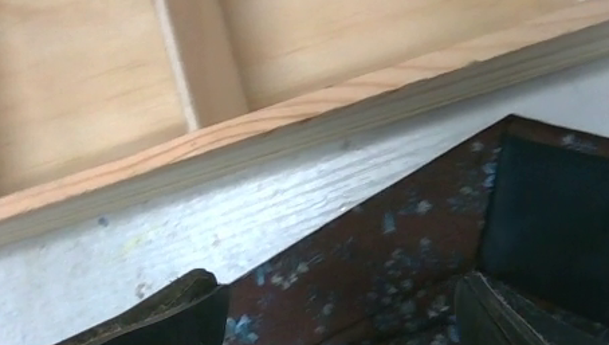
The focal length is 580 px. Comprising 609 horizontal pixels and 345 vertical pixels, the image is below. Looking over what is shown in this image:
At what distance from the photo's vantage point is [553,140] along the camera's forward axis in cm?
18.0

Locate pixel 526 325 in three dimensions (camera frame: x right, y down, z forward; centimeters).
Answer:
(3.9, 2.7, 9.8)

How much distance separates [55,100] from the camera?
236 mm

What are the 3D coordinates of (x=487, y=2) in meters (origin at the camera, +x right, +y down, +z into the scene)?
(0.061, -0.056, 0.193)

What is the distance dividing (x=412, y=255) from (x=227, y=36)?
0.333ft

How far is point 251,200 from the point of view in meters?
0.216

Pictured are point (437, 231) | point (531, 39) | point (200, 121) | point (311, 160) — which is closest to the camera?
point (531, 39)

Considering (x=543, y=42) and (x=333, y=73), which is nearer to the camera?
(x=543, y=42)

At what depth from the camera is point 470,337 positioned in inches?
5.15

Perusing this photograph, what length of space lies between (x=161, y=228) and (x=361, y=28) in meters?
0.105

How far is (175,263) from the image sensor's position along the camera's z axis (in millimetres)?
223

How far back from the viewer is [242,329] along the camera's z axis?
20.9cm

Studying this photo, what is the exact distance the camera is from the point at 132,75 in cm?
22.8

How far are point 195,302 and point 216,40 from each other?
0.108 metres

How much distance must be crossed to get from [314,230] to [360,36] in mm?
69

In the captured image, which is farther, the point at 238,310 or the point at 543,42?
the point at 238,310

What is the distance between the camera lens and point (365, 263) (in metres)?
0.198

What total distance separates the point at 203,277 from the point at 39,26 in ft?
0.501

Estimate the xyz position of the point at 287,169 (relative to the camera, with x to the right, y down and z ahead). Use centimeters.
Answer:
(-0.6, -0.1, 21.2)

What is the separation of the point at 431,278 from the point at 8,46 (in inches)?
7.41

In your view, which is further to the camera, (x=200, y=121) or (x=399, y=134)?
(x=399, y=134)

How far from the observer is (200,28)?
192mm

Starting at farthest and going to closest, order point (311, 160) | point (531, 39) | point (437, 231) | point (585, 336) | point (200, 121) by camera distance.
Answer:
point (311, 160), point (437, 231), point (200, 121), point (531, 39), point (585, 336)
